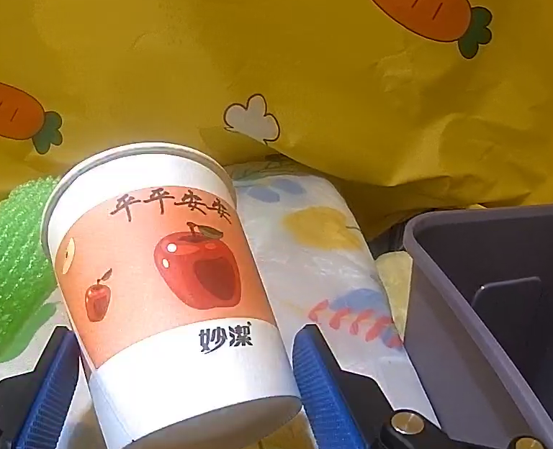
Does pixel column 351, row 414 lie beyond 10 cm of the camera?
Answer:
no
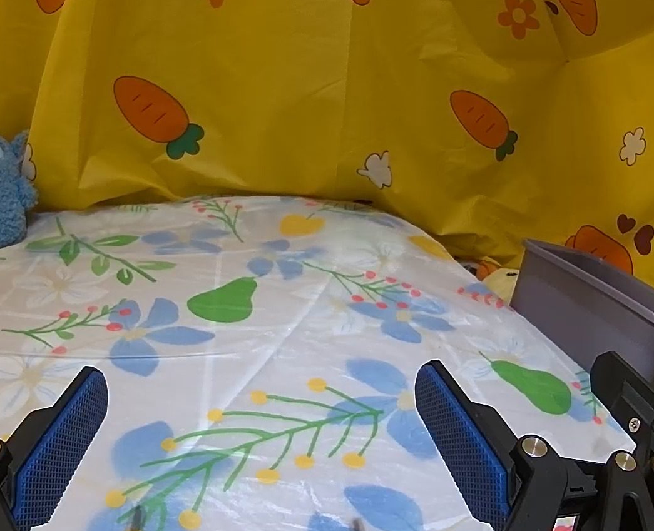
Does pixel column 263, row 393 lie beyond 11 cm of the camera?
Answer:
yes
